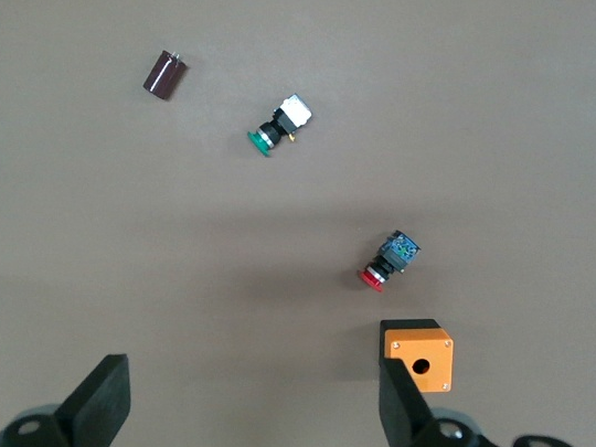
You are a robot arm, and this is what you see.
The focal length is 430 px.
Input: Say the depth of the surface at (151, 131).
Output: The camera is 20.9 inches from the surface at (151, 131).
Input: Let me know the depth of the surface at (546, 0).
Output: Roughly 20.3 inches from the viewpoint.
Input: Distance of the surface at (190, 231) from the lens?
Output: 22.0 inches, roughly.
Input: For the log: distance between the surface at (75, 210) and the surface at (546, 0)?
Output: It's about 25.5 inches.
Input: Not the pixel distance, the real one: how far is the surface at (151, 131) from the surface at (190, 231)?
Output: Just about 5.4 inches.
Input: Estimate how far from the lens the surface at (488, 93) is.
Output: 21.1 inches.
Input: I need the actual distance from the surface at (17, 167) to the surface at (199, 305), not the on-screen one.
Output: About 11.6 inches, straight-line.
Input: Compute the depth of the surface at (75, 210) in camera coordinates.
Output: I'd estimate 21.6 inches.
